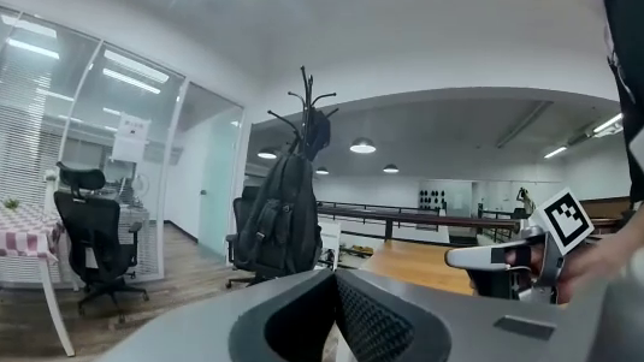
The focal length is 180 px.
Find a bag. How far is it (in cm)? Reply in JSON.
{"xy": [279, 238], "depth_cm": 64.2}
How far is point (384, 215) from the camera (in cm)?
161.1
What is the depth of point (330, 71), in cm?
205.0
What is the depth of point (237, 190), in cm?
239.5
